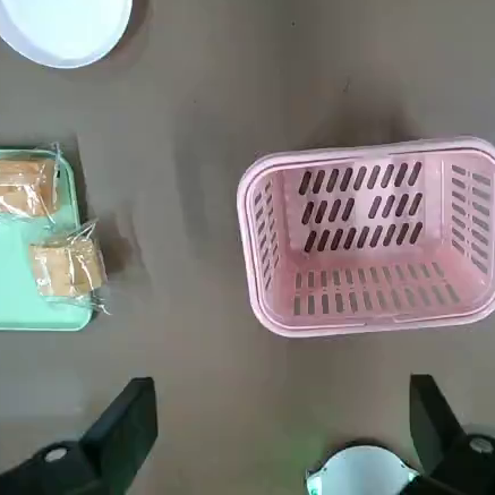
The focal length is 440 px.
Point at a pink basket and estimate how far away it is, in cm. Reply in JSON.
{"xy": [383, 237], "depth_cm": 60.5}
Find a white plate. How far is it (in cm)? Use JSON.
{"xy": [58, 5], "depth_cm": 52.8}
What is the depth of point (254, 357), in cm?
66.4
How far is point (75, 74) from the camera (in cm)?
55.3
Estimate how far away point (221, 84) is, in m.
0.55
